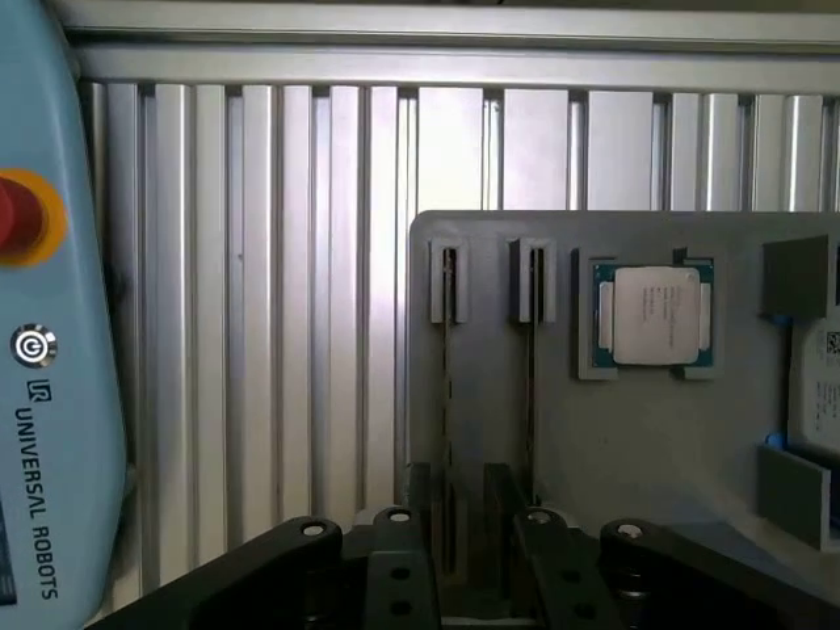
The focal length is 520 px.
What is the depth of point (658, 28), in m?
0.236
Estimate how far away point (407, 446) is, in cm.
23.7
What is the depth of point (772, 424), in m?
0.237
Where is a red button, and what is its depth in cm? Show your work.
Position in the image: (21, 213)
Endpoints: (22, 185), (22, 253)
Span in the image = 253 - 185 = 68 px
True span: about 2.5 cm
Distance from the camera = focal length * true span / span in the image = 520 * 2.5 / 68 = 19.1 cm
